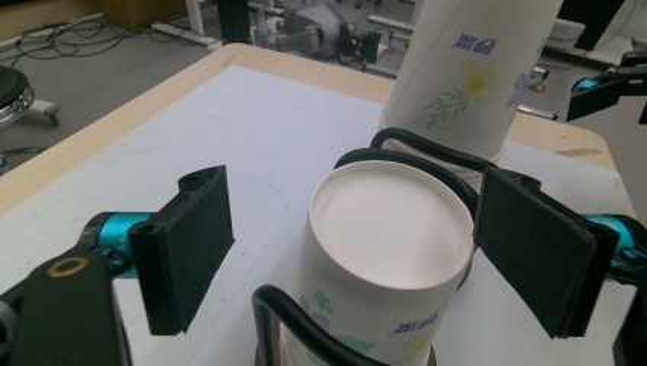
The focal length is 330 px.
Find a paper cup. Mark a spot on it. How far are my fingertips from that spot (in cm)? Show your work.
Where the fingertips would meet: at (351, 204), depth ≈ 11.4 cm
Paper cup: at (386, 249), depth ≈ 10.3 cm
Ahead = object depth − fingertip depth = 10.3 − 11.4 = -1.1 cm
Right of the fingertips ≈ 1.0 cm
Down from the fingertips ≈ 1.3 cm
Distance = √(ahead² + right² + down²) = √((-1.1)² + 1.0² + 1.3²) = 2.0 cm
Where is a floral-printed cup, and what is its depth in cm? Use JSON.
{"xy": [479, 37], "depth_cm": 13.2}
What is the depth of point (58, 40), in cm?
188.3
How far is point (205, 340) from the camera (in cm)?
20.8
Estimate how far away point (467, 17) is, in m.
0.131
